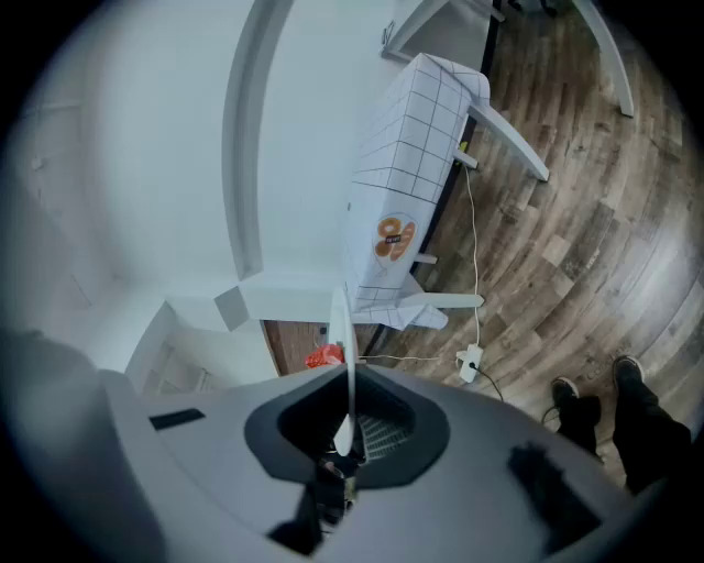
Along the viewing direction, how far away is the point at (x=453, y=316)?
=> ~854 mm.
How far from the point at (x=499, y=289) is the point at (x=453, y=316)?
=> ~310 mm.
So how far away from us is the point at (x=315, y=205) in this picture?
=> ~927 mm.
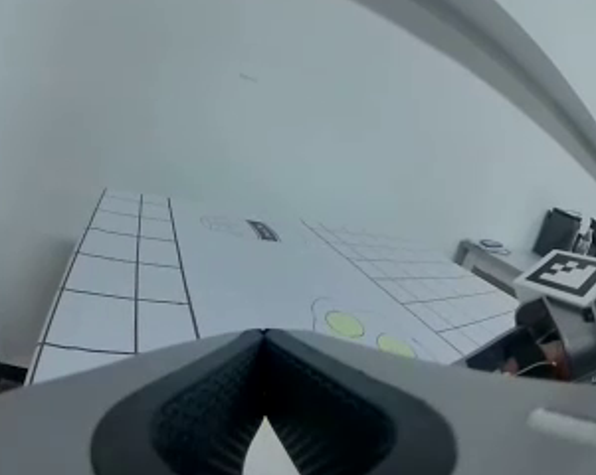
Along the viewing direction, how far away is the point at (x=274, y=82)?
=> ~590 mm.
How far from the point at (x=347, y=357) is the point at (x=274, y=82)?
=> ~625 mm.
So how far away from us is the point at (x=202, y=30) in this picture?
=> ~492 mm.
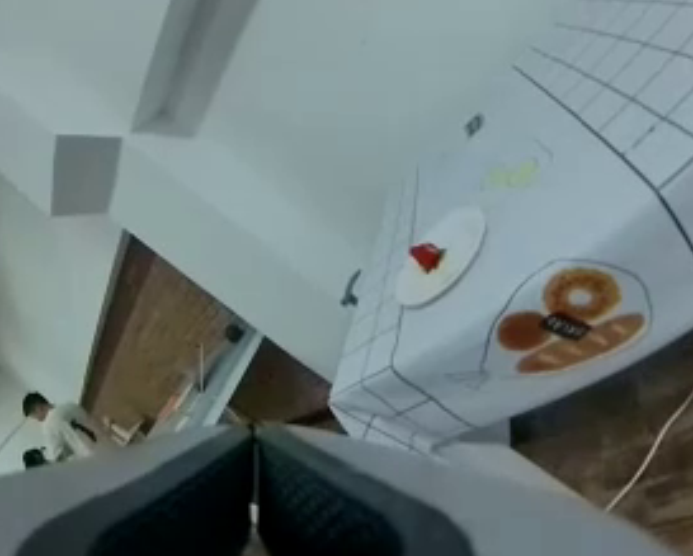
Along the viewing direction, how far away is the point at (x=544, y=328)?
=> ~309 mm.
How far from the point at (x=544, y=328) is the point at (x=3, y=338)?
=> ~4389 mm.
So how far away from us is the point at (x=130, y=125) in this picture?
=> ~901 mm.
